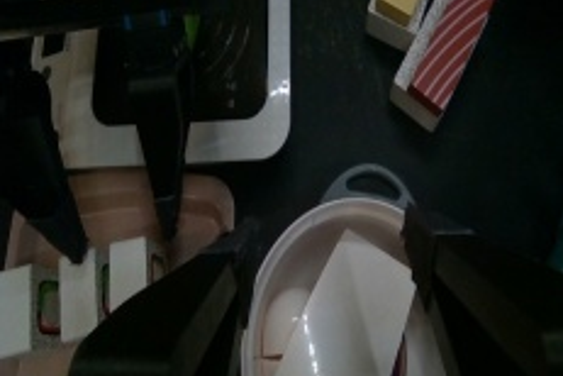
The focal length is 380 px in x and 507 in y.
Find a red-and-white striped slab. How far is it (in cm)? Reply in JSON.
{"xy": [437, 79], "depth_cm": 25.5}
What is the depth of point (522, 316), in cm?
7.6
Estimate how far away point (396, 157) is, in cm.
27.2
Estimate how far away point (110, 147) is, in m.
0.245
